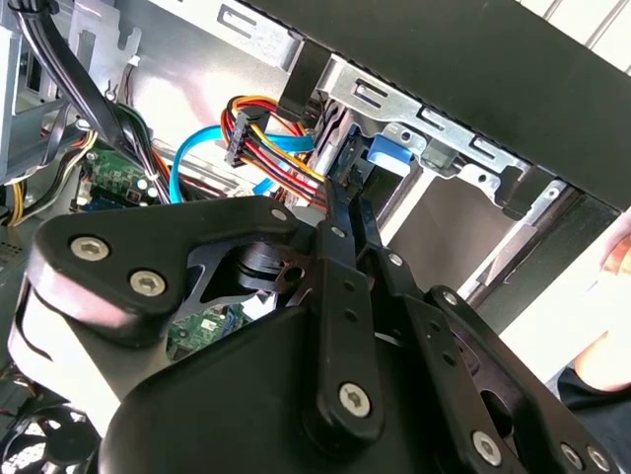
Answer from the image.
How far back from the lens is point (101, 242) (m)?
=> roughly 0.074 metres
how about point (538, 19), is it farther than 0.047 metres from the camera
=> yes
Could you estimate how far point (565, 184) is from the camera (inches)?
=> roughly 5.7 inches
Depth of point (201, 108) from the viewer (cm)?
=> roughly 29.9 centimetres
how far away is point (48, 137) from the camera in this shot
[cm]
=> roughly 23.6 centimetres
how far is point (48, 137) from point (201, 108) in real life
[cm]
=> roughly 10.5 centimetres
